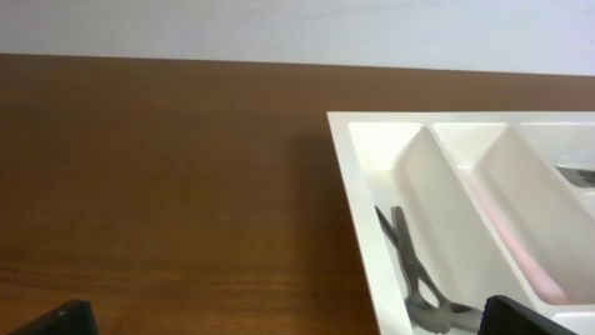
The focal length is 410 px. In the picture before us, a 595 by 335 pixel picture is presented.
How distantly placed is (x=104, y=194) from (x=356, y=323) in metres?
0.247

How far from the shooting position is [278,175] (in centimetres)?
39.4

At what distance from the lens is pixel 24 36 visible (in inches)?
23.37

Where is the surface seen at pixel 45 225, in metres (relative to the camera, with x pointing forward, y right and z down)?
(0.329, -0.208, 0.048)

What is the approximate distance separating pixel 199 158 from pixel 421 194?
0.220 metres

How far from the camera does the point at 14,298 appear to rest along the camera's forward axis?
273mm

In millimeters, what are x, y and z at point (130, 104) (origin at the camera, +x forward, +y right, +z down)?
(497, -205, -78)

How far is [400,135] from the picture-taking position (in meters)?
0.386

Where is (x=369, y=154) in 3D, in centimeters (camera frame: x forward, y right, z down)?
(39.4, 6.9, -1.3)

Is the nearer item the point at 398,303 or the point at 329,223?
the point at 398,303

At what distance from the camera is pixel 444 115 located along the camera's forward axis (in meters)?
0.391

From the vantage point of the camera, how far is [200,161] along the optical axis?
0.407m

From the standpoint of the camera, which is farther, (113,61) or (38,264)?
(113,61)

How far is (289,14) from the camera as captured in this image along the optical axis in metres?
0.569

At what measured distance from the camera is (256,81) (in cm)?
55.6

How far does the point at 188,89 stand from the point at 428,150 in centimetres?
32.0

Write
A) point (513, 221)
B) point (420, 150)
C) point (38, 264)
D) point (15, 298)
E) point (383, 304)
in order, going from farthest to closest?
point (420, 150) > point (513, 221) > point (38, 264) > point (15, 298) > point (383, 304)

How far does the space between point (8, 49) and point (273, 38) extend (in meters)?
0.403

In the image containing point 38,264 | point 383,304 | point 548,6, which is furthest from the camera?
point 548,6

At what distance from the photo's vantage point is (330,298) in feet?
0.930

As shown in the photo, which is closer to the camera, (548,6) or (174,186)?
(174,186)

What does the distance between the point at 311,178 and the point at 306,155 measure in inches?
1.52

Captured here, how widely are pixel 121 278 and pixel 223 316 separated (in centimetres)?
8.3
